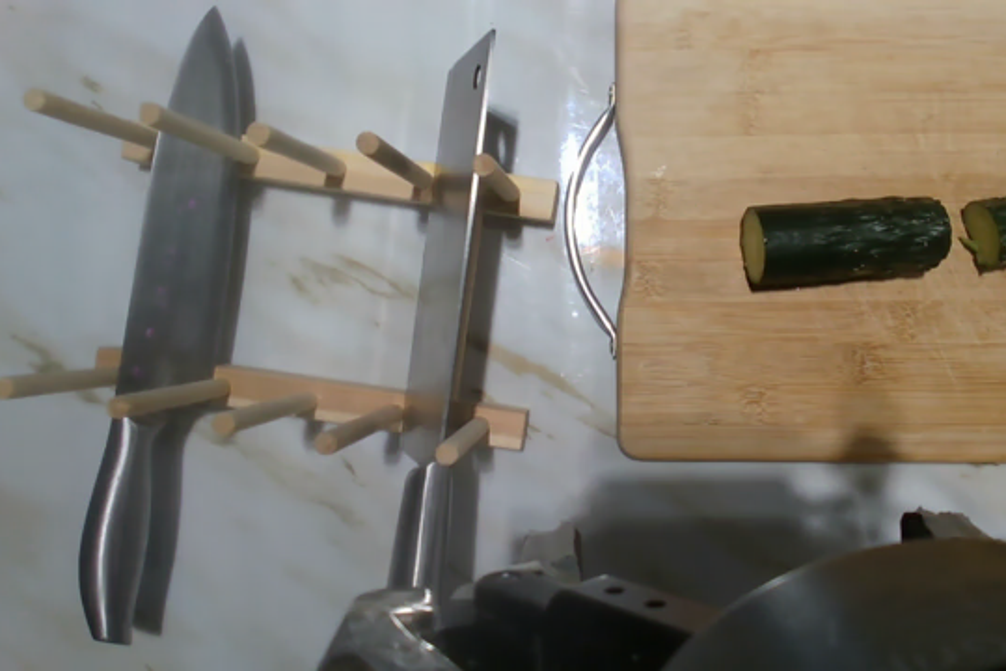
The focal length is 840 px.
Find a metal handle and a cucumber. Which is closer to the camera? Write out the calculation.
Metal handle: at (602, 123), depth ≈ 41.8 cm
Cucumber: at (813, 243), depth ≈ 37.1 cm
Comparison: 37.1 < 41.8
Answer: cucumber
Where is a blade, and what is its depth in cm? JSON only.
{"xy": [176, 347], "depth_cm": 39.3}
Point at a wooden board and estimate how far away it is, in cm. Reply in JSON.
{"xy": [802, 101], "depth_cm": 40.4}
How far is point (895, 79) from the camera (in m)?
0.404
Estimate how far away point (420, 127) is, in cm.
42.5
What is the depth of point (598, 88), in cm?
42.3
